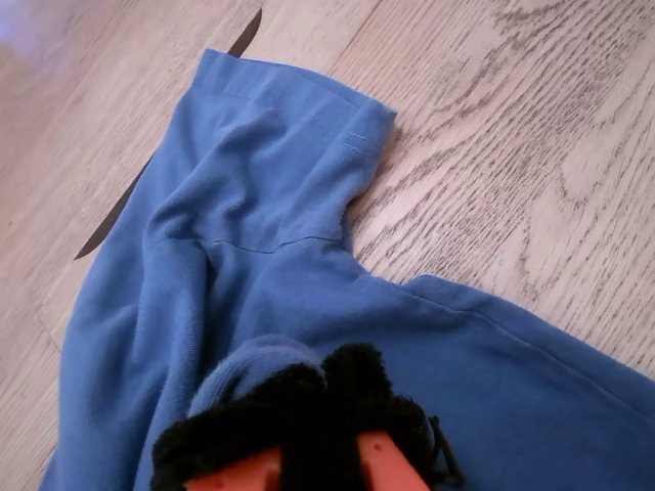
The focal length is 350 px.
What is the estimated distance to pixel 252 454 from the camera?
0.248 feet

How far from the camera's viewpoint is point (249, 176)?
7.90 inches

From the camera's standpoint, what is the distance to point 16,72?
1.244ft

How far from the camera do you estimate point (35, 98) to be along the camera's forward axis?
0.35 meters

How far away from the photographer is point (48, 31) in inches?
14.98
